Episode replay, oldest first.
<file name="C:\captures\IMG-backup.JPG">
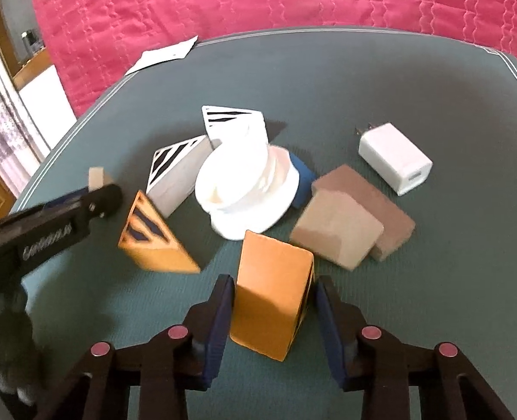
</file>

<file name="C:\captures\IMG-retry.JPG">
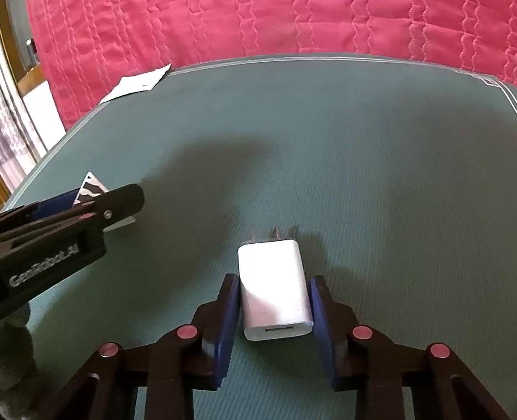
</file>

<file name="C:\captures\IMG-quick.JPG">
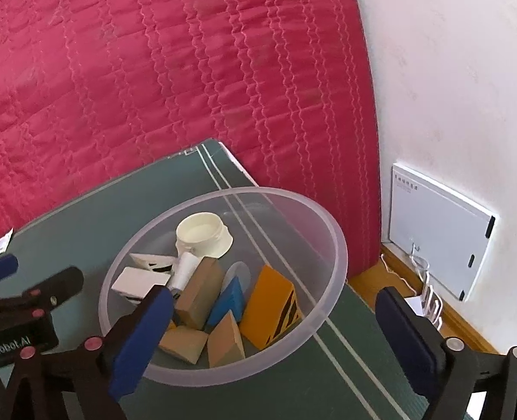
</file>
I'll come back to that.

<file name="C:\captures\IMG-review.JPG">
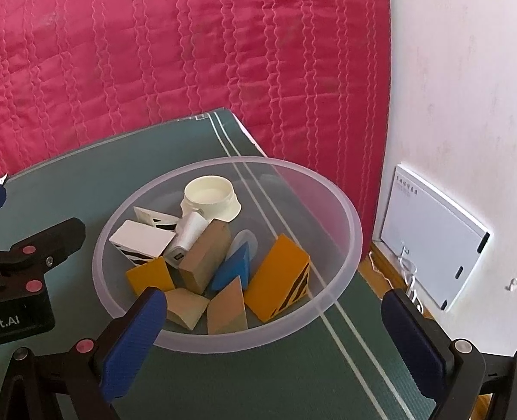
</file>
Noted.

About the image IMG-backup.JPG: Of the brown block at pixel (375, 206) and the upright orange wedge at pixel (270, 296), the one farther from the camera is the brown block.
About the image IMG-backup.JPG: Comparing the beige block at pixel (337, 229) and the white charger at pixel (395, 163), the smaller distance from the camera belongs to the beige block.
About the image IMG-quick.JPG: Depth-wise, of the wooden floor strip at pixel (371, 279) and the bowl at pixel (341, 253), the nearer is the bowl.
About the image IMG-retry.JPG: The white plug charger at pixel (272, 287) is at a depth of 4.4 inches.
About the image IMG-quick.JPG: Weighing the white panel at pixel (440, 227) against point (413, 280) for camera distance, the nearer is the white panel at pixel (440, 227).
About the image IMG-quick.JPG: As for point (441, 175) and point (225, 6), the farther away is point (441, 175).
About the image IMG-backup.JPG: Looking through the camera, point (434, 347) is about 3.7 inches away.
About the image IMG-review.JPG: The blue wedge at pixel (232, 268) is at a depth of 7.3 inches.
